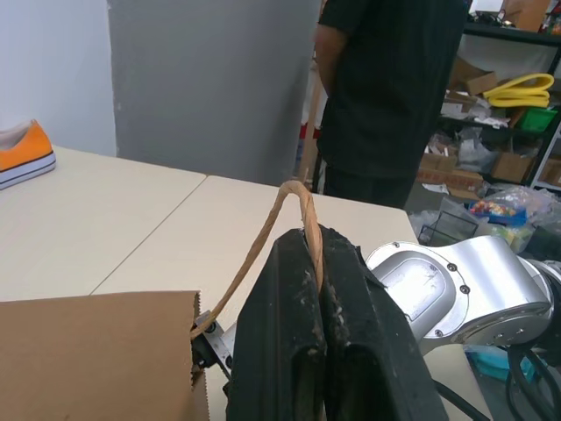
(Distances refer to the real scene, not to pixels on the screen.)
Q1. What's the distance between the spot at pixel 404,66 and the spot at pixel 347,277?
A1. 90.1cm or so.

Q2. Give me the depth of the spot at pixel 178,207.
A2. It's 55.2cm away.

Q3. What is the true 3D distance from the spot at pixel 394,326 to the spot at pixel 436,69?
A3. 97.6cm or so.

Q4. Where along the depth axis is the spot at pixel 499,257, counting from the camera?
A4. It's 20.7cm away.

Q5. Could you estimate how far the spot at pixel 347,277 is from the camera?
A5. Looks like 6.7cm.

